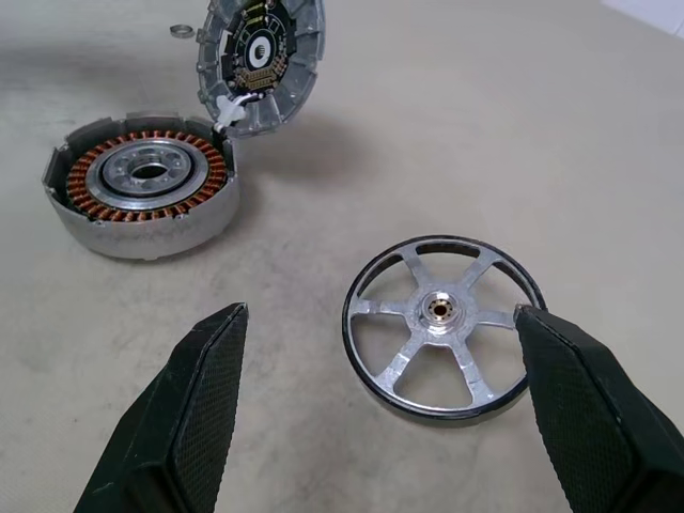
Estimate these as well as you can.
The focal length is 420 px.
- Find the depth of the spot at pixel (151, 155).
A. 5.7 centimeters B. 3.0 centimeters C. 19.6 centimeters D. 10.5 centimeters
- C
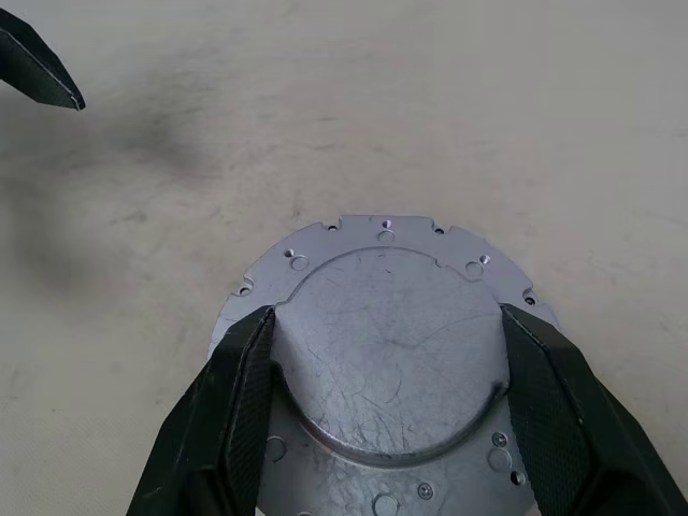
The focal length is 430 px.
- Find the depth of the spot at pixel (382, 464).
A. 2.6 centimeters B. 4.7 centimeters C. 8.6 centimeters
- C
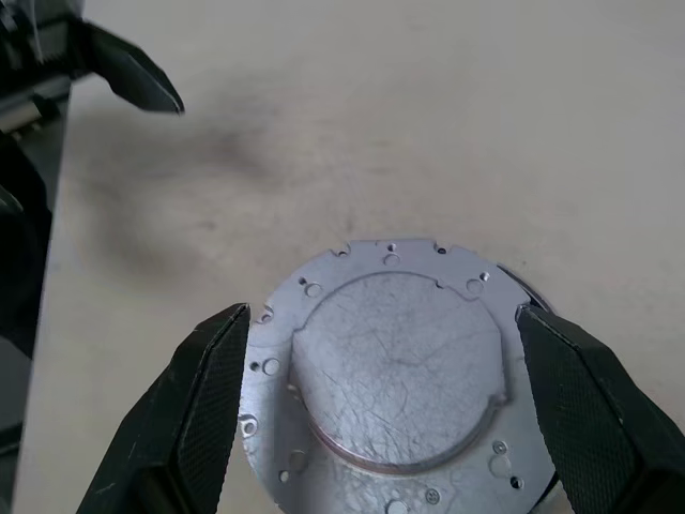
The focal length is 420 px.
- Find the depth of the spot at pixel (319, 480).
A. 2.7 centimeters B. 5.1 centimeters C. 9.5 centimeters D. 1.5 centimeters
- C
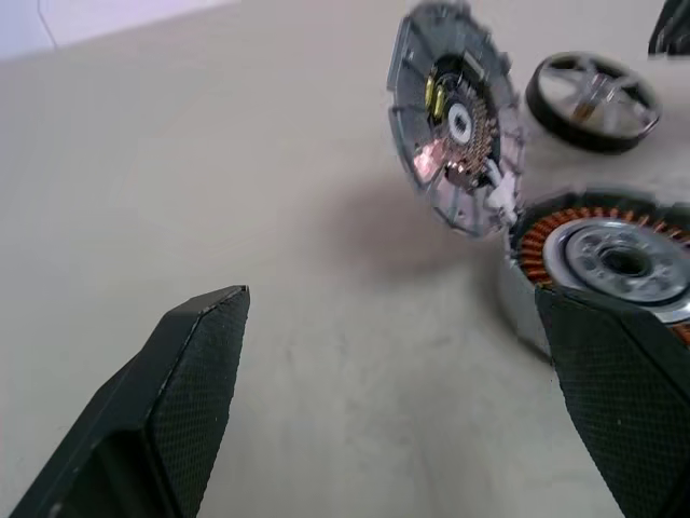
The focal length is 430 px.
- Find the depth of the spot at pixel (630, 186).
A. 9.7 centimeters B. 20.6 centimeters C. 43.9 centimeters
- B
